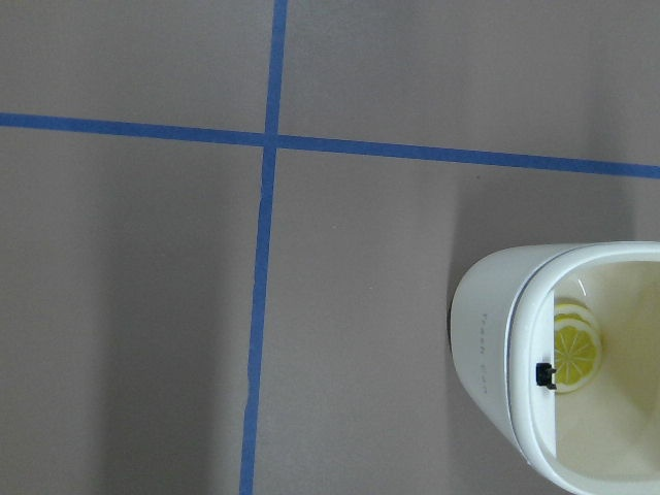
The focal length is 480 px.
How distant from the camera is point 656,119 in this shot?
383 mm

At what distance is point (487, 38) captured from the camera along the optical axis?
0.373 meters

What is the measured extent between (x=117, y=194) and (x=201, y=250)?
0.249 ft

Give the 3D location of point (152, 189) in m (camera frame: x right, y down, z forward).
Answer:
(-0.135, -0.043, 0.361)

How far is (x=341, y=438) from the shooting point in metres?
0.373

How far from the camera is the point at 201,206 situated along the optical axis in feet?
1.194

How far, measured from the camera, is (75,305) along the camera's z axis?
360 mm

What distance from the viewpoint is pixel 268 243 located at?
14.45 inches

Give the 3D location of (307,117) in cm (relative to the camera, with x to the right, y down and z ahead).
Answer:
(-1.7, -9.9, 36.7)

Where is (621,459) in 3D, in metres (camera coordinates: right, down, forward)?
(0.188, 0.138, 0.306)

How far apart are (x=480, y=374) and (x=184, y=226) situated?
0.771 ft

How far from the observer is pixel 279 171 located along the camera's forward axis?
14.43 inches

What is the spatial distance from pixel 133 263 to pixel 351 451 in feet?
0.731

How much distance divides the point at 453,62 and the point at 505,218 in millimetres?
129

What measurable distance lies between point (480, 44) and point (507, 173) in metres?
0.103

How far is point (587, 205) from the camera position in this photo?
0.381 meters

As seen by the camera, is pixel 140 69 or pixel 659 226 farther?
pixel 659 226

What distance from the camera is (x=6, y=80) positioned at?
13.95 inches

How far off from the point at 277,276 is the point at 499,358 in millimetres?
176
